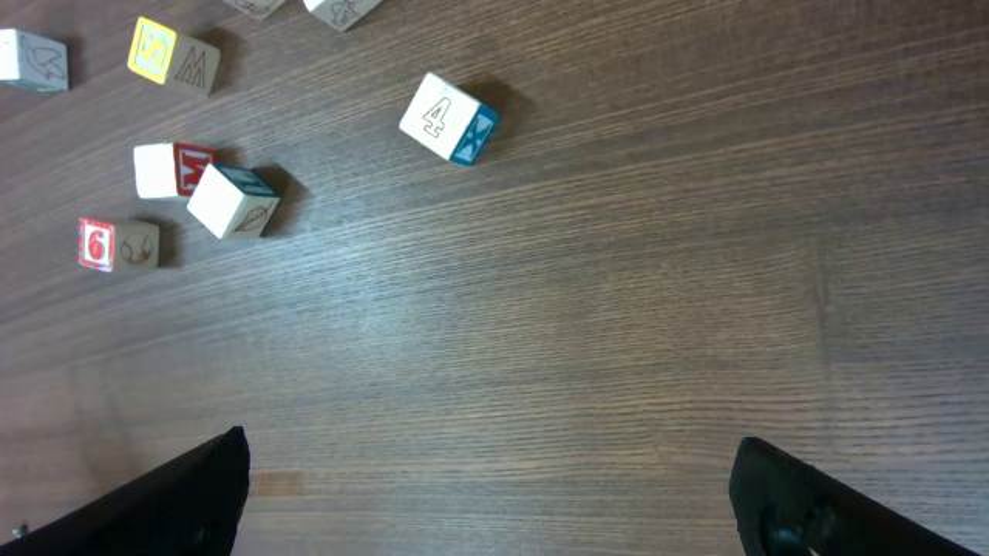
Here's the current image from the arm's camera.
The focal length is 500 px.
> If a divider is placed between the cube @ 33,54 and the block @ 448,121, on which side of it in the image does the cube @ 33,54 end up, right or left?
Left.
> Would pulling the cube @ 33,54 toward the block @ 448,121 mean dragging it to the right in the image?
Yes.
